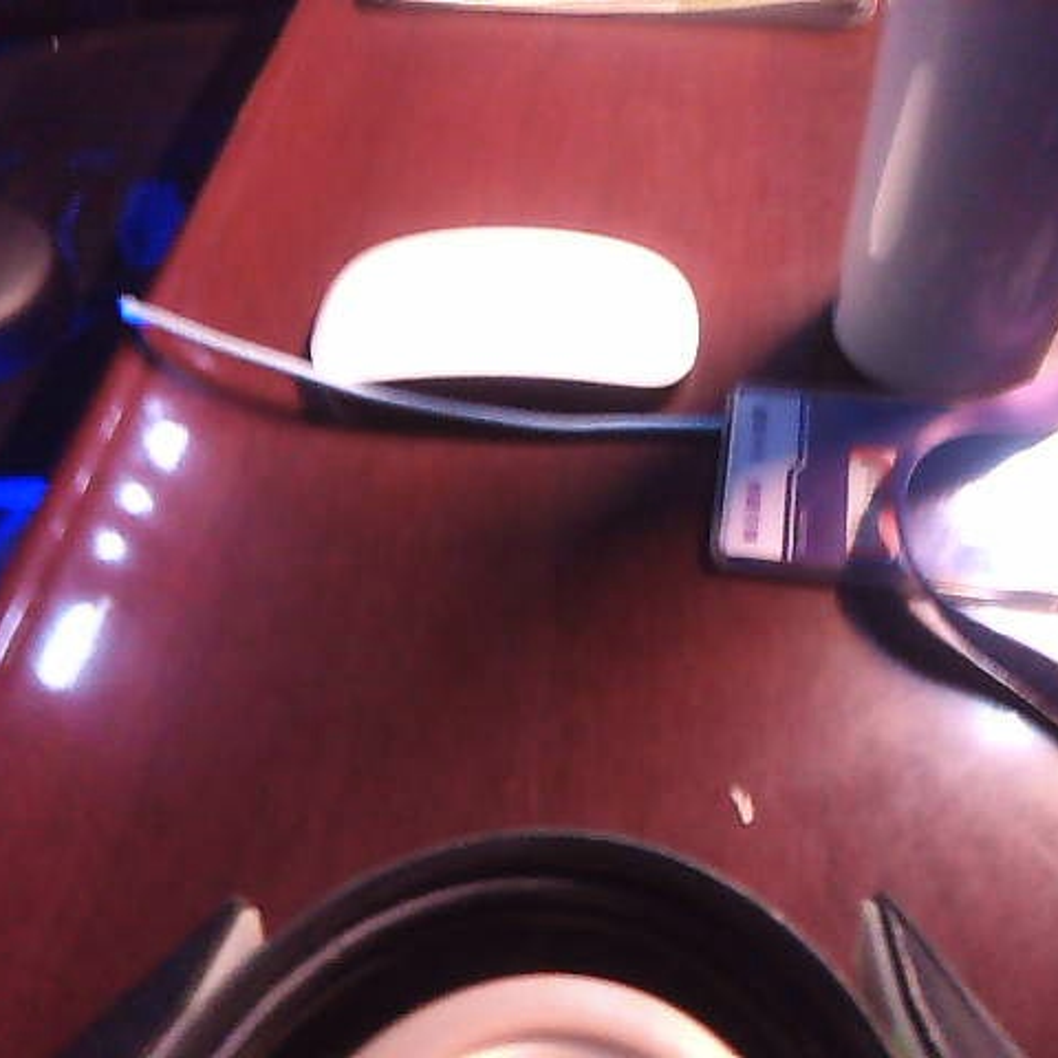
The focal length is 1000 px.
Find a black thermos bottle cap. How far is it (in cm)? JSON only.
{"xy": [532, 948], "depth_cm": 8.5}
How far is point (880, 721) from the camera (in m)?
0.23
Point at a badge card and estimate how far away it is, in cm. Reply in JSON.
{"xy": [790, 508], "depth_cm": 26.3}
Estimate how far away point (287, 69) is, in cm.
39.2
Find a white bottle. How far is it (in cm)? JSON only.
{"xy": [997, 177], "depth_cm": 23.2}
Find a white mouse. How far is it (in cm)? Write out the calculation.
Pixel: (505, 309)
Edges: (321, 301), (698, 311)
Span in pixels = √((698 - 321)² + (311 - 301)²) = 377 px
Actual span ≈ 11.4 cm
Depth = focal length · actual span / span in pixels = 1000 · 11.4 / 377 = 30.2 cm
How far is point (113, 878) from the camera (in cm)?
21.0
